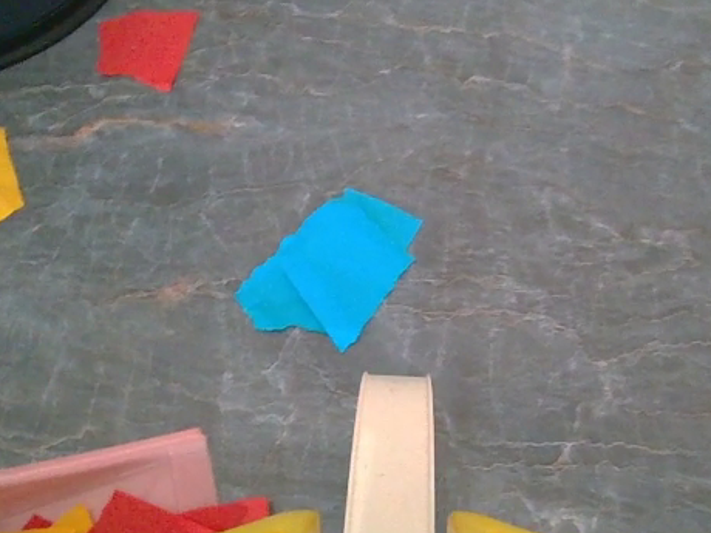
If you widened the canvas to add room next to the blue scrap located at [333, 264] on the side away from the red scrap located at [144, 44], which edge would you extend, left or right?
(A) right
(B) left
Answer: A
In a mirrored copy of this image, which would be further right, the red scrap located at [144, 44] or the blue scrap located at [333, 264]?
(A) the blue scrap
(B) the red scrap
Answer: B
If you spun the picture half a turn, which of the red scrap located at [144, 44] or the cream sweeper located at [394, 458] would sit higher in the frame?
(A) the cream sweeper
(B) the red scrap
Answer: A
A helper must lay a rope straight from the camera to one object. Which requires the shortest rope, the cream sweeper located at [394, 458] or the red scrap located at [144, 44]?
(A) the cream sweeper
(B) the red scrap
Answer: A
Rebuilding this photo as paper cutout layers, should the cream sweeper located at [394, 458] be placed in front of the red scrap located at [144, 44]?
(A) no
(B) yes
Answer: B
